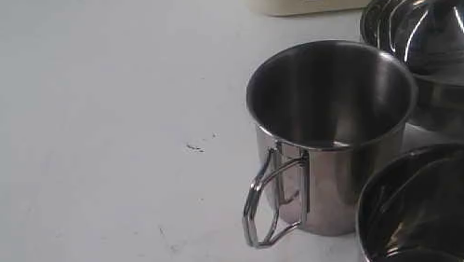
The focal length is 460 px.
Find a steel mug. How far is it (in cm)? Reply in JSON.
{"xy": [330, 103], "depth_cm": 28.1}
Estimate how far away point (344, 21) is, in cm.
39.6
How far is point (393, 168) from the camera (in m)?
0.186
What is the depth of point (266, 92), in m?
0.249
